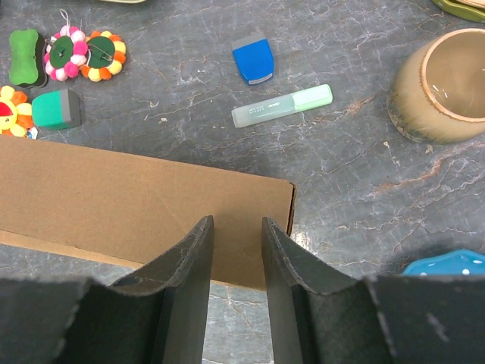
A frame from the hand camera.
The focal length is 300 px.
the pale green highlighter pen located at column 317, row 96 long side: 12cm
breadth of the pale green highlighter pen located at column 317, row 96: 2cm
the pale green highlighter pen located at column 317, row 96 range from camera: 34cm
